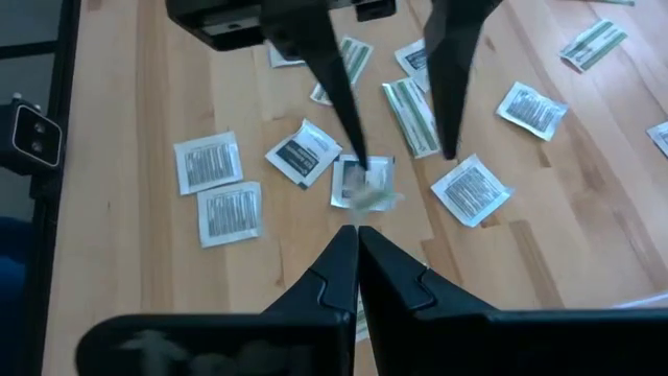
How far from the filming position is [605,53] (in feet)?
1.217

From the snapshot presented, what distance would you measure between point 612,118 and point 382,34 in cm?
25.1

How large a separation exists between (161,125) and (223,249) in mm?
140

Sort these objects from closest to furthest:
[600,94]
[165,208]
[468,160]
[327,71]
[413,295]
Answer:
1. [413,295]
2. [327,71]
3. [165,208]
4. [468,160]
5. [600,94]

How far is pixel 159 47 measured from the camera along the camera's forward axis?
364 mm

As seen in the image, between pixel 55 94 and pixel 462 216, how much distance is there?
0.411 meters

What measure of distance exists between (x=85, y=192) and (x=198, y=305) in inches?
5.86

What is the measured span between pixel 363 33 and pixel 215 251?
0.275 metres

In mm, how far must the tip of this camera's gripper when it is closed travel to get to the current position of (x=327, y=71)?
80

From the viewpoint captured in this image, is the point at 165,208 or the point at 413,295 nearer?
the point at 413,295

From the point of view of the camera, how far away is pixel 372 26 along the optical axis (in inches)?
14.96

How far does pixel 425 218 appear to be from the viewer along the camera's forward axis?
29.8 centimetres

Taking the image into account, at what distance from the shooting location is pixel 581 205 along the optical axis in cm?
30.5

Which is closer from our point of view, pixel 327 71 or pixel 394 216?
pixel 327 71

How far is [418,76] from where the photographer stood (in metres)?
0.355

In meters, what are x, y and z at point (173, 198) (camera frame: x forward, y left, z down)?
(0.300, 0.140, 0.012)

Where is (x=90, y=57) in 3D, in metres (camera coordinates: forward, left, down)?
(0.357, 0.257, -0.135)

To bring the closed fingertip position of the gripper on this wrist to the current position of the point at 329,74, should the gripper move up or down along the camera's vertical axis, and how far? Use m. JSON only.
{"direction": "up", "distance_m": 0.067}

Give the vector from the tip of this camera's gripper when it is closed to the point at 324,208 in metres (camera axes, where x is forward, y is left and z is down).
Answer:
(0.191, 0.018, 0.002)

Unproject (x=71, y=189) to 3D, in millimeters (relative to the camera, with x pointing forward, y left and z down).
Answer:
(302, 234, 4)

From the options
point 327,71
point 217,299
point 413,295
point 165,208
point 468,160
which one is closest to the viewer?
point 413,295

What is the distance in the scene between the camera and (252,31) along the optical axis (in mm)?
171

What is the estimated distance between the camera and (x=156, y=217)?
0.962 ft

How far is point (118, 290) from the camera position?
0.887 ft

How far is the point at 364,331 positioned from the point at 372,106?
20.9 centimetres

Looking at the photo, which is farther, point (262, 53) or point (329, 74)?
point (262, 53)

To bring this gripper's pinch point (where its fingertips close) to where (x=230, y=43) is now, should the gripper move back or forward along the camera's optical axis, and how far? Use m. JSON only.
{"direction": "forward", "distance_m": 0.070}
